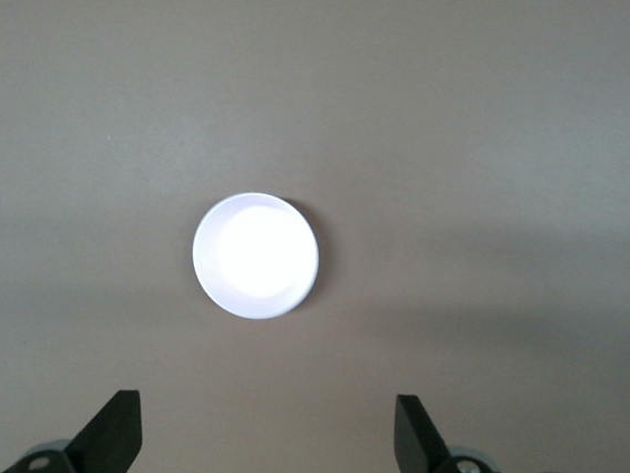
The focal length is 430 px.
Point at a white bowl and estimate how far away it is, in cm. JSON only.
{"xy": [255, 256], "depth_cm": 45.0}
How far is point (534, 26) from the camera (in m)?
0.39
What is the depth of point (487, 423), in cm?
44.9
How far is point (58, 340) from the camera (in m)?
0.49
